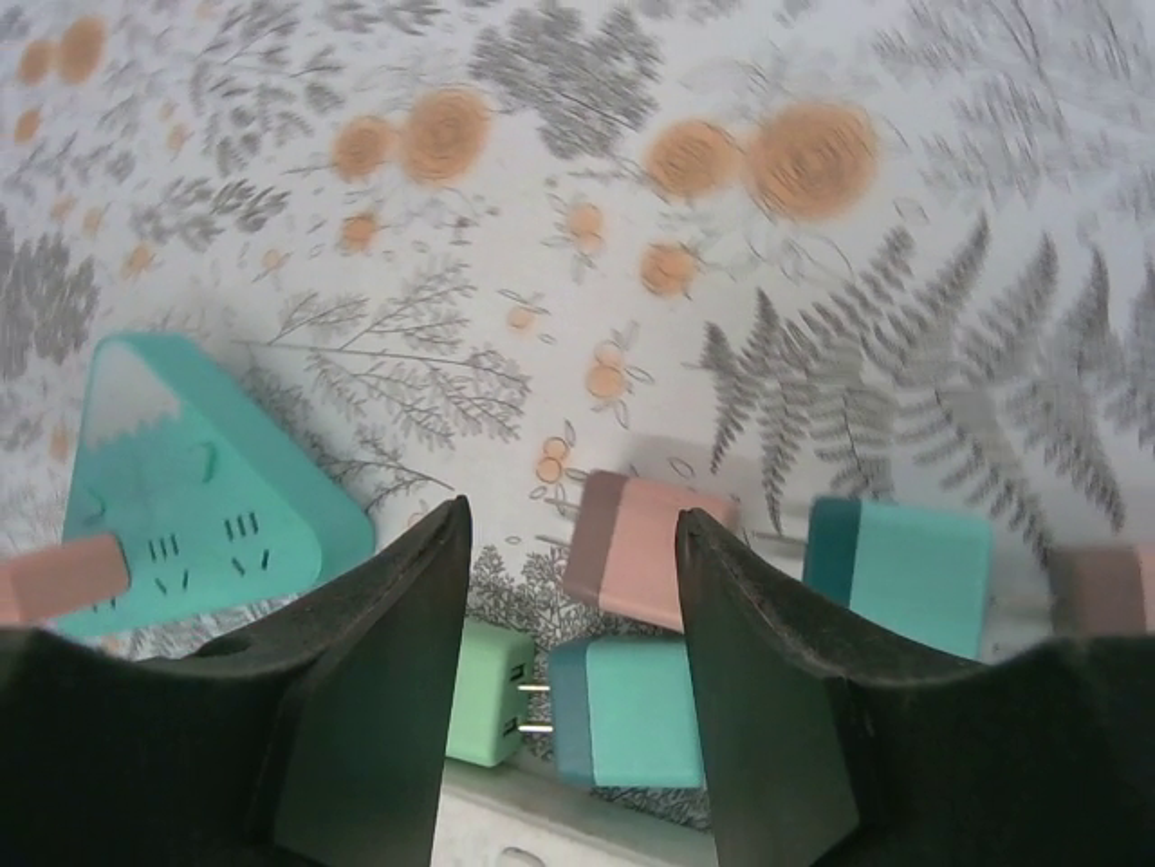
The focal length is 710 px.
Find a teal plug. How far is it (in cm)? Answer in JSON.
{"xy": [641, 710], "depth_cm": 20.5}
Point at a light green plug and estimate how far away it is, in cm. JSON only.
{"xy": [489, 694], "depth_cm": 22.5}
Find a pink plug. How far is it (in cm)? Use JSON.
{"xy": [650, 539], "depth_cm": 20.9}
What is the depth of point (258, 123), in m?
0.332
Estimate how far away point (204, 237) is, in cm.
33.8
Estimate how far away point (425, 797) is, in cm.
10.5
